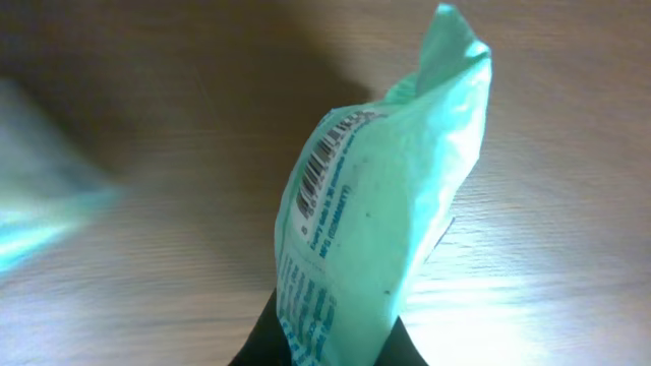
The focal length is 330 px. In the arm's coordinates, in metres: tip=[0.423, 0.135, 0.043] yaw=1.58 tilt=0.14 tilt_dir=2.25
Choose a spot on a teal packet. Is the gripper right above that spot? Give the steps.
Teal packet: at (390, 156)
Spot straight below the gripper: (310, 224)
Error right in the image ≈ 0.010 m
Error up in the image ≈ 0.049 m
Image right, in the arm's axes = (cos(yaw), sin(yaw)) = (cos(1.58), sin(1.58)) = (-0.009, 1.000)
Image up, in the arm's axes = (-sin(yaw), cos(yaw)) = (-1.000, -0.009)
Move = error right × image right + error up × image up = 0.010 × (-0.009, 1.000) + 0.049 × (-1.000, -0.009) = (-0.049, 0.010) m
Goal = tip + move = (0.423, 0.135) + (-0.049, 0.010) = (0.374, 0.145) m
Length of the move = √((-0.049)² + 0.010²) = 0.050 m
Lined up (within 0.02 m)? 0.050 ≥ 0.02, so no
